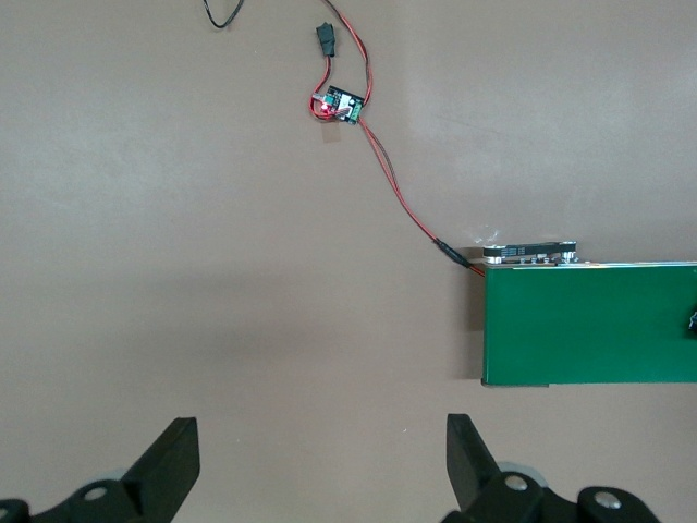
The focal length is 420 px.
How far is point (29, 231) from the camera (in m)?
0.597
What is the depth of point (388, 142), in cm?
55.6
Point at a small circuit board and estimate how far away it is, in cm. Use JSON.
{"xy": [344, 106], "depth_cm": 53.9}
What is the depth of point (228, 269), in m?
0.593
